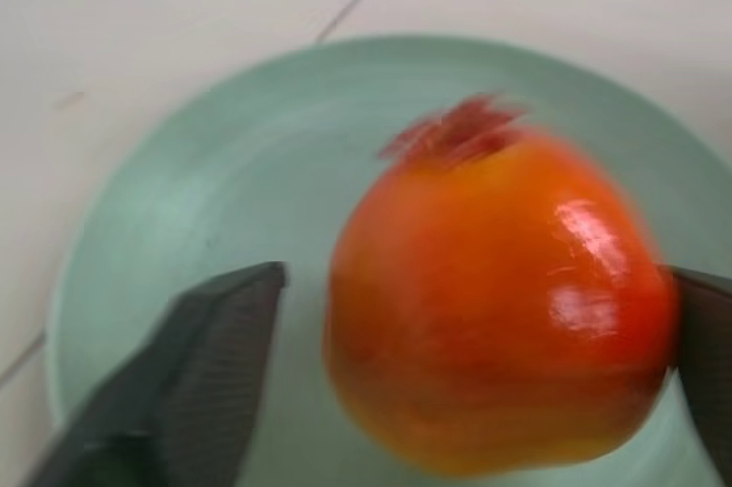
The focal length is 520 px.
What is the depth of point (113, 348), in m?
0.126
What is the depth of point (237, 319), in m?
0.079
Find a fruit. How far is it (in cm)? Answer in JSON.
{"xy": [501, 307], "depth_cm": 7.7}
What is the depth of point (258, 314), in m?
0.088
